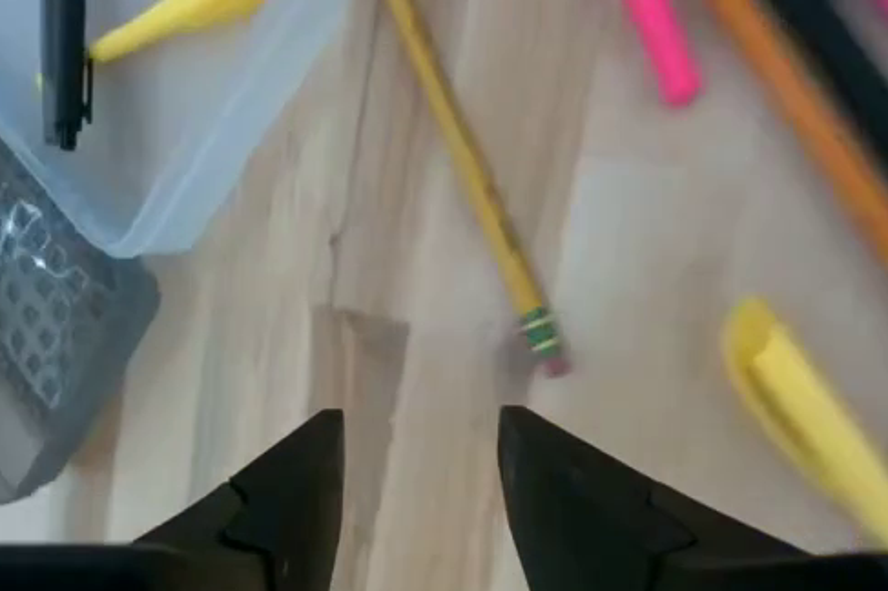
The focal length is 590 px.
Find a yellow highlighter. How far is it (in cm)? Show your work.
Pixel: (790, 400)
Endpoints: (794, 463), (850, 420)
Size in pixels = sqrt((850 - 794)^2 + (463 - 420)^2) = 71 px
Actual size ≈ 1.6 cm
Distance = focal length * actual size / size in pixels = 590 * 1.6 / 71 = 13.3 cm
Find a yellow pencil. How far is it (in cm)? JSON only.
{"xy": [538, 325], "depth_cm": 17.7}
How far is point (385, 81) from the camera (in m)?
0.20
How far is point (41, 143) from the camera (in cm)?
24.4
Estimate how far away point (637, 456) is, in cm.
17.0
